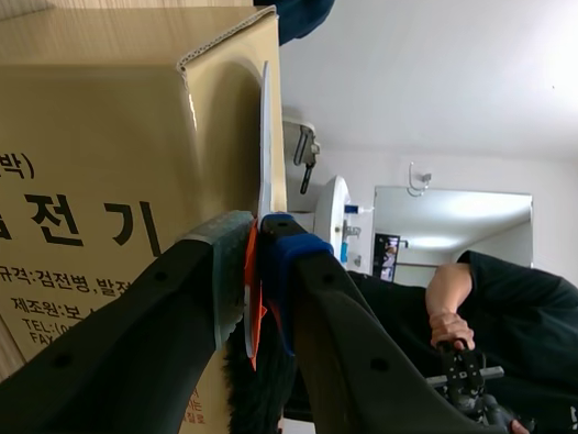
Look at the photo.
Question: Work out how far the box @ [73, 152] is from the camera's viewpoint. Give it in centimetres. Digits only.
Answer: 12.4

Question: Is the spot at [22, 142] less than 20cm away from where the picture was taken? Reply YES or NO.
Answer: YES

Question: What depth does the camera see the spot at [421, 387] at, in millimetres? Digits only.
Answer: 62

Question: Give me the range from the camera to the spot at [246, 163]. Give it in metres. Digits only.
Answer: 0.158

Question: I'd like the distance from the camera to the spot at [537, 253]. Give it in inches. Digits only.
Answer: 91.5

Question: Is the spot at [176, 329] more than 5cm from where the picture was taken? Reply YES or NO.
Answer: YES

